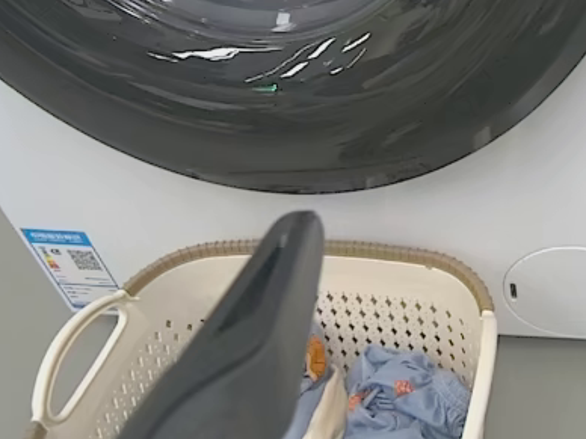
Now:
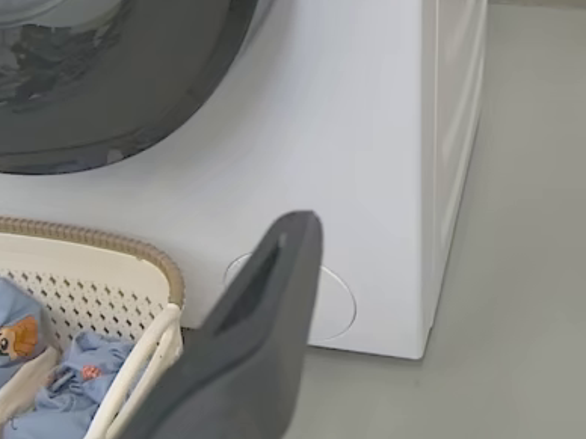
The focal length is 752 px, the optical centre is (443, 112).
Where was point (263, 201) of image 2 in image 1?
[559, 200]
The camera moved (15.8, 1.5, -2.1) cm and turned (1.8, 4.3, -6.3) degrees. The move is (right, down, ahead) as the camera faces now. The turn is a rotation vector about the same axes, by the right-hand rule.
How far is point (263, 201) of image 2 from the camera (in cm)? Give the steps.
In image 1: (559, 200)
Lens distortion: small
Without the rotation = (559, 200) rotated by (-1.8, -4.3, 6.3) degrees = (491, 232)
Disparity in x = 491 − 263 = 228 px
Pixels from centre = 491 − 443 = 48 px
Depth = (focal length × move right − pixels from centre × move ahead) / disparity = (752 × 15.8 − 48 × (-2.1)) / 228 = (11881.6 − (-100.8)) / 228 = 11982.4 / 228 = 52.6 cm
